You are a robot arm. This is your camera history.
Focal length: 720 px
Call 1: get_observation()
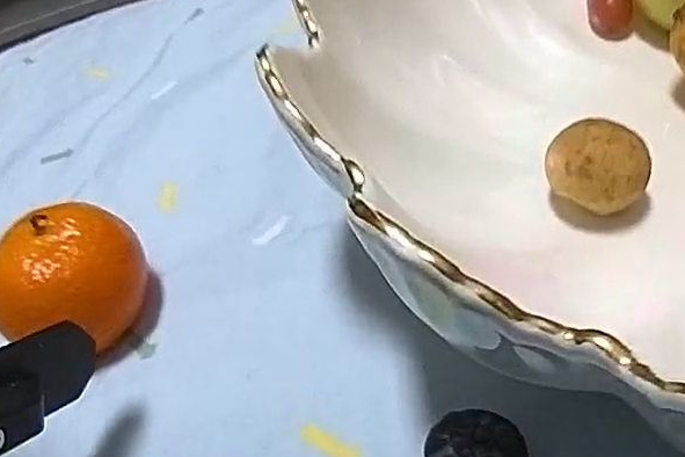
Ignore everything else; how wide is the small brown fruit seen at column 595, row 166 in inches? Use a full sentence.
From the image, the width of the small brown fruit seen at column 595, row 166 is estimated at 1.1 inches.
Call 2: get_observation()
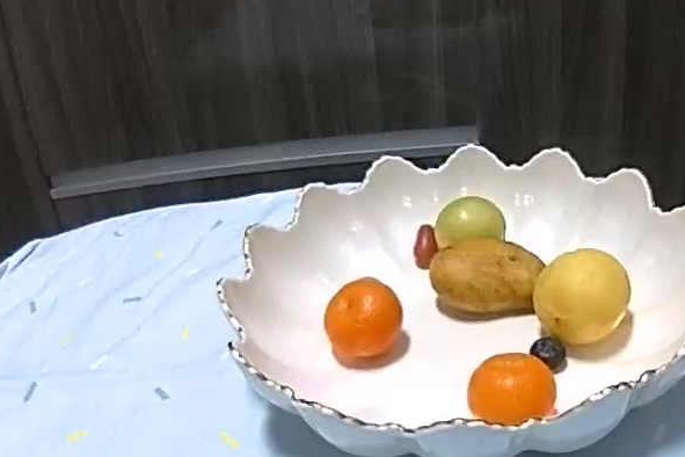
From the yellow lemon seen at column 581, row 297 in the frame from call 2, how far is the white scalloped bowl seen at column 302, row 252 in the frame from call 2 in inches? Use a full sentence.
The white scalloped bowl seen at column 302, row 252 in the frame from call 2 lies at a distance from the yellow lemon seen at column 581, row 297 in the frame from call 2 of about 7.4 inches.
